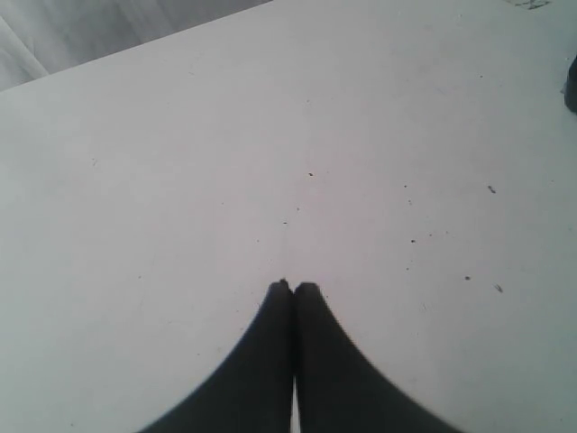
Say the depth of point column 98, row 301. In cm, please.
35.0 centimeters
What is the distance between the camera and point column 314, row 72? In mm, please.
513 millimeters
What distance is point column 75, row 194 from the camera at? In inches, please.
18.7 inches
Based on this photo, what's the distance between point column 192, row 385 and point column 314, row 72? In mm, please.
369 millimeters
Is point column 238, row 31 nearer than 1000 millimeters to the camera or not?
yes
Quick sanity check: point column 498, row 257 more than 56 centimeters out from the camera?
no
